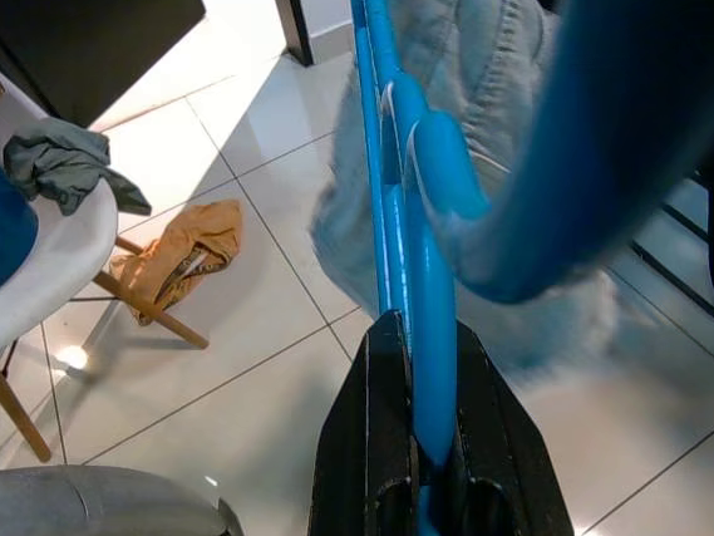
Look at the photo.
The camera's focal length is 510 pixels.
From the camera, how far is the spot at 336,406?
3.0 inches
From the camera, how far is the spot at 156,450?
37.7 inches
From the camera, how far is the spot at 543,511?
2.4 inches
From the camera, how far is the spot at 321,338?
40.6 inches
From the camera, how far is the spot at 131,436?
38.7 inches
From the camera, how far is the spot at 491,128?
6.9 inches
